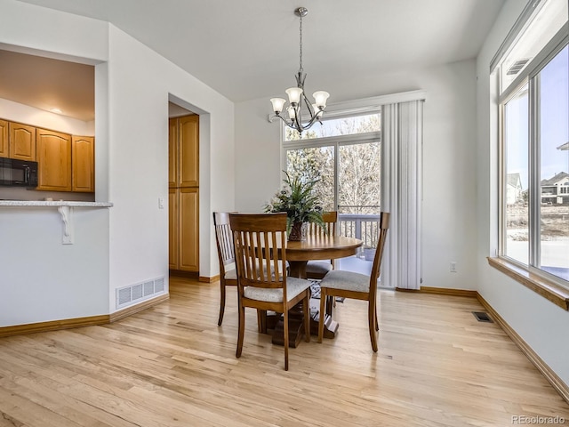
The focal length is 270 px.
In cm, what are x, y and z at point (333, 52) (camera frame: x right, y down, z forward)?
(55, -180, 304)

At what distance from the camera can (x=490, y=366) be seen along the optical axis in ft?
5.89

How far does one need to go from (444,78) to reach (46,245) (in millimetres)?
4503

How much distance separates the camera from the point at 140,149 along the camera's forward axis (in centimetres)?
289

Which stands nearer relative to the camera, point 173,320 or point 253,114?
point 173,320

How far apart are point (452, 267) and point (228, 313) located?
8.83 feet

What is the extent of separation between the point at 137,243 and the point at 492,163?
3.70m

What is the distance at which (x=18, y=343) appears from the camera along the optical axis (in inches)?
83.0

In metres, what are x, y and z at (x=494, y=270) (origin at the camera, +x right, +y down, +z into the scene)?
(2.00, 0.54, 2.59)

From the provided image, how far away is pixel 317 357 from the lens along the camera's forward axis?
6.30ft

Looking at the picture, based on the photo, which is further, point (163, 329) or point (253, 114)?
point (253, 114)

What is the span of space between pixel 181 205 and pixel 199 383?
2.98 meters

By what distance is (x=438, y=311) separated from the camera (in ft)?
9.07

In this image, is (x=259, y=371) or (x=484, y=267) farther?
(x=484, y=267)

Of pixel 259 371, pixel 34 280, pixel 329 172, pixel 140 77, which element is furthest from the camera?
pixel 329 172

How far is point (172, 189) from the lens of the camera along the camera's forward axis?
4199 millimetres

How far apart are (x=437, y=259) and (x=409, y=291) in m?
0.53

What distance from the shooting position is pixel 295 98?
2.40 meters

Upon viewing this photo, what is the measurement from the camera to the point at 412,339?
2.18 metres

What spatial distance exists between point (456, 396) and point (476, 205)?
2369 millimetres

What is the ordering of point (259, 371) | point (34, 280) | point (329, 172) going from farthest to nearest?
1. point (329, 172)
2. point (34, 280)
3. point (259, 371)

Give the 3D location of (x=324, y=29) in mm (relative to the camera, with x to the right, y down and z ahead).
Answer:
(383, -1778, 2639)

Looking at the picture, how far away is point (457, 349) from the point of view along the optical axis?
6.62 feet
